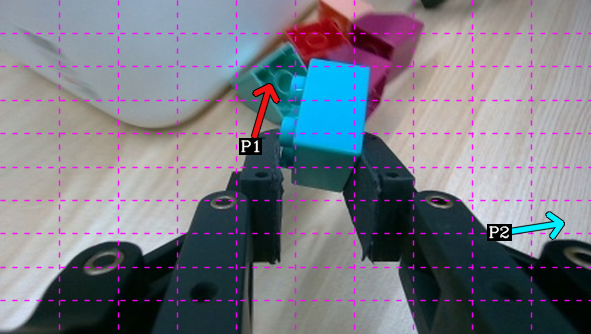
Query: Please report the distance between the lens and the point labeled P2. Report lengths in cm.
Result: 14.0 cm.
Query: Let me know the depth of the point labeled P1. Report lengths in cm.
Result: 16.8 cm.
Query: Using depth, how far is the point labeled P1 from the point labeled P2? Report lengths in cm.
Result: 15.7 cm.
